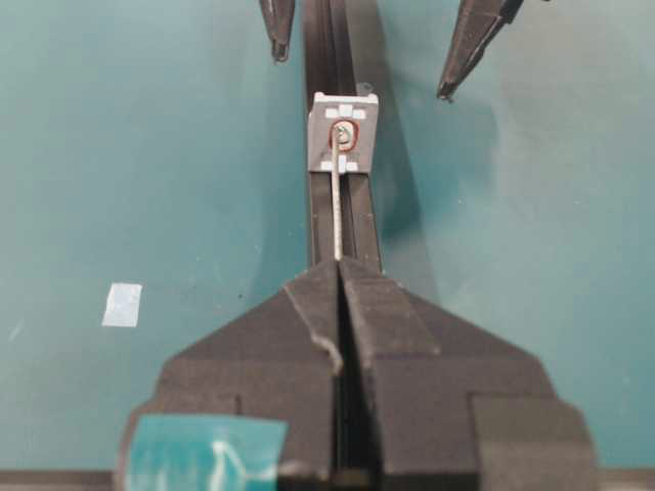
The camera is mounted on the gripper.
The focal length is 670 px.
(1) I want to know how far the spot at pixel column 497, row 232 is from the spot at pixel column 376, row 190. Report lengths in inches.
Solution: 2.0 in or so.
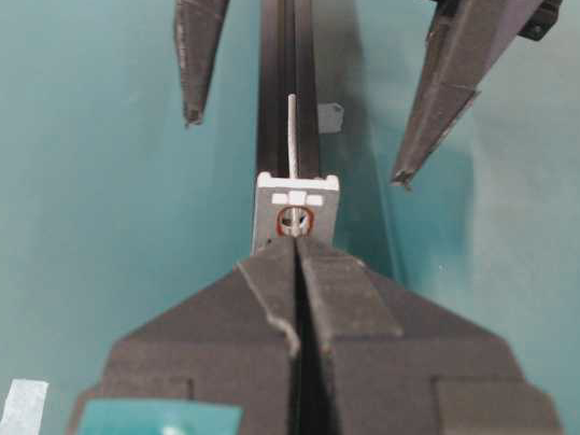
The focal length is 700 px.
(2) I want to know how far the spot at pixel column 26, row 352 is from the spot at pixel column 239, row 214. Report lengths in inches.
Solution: 3.2 in or so.
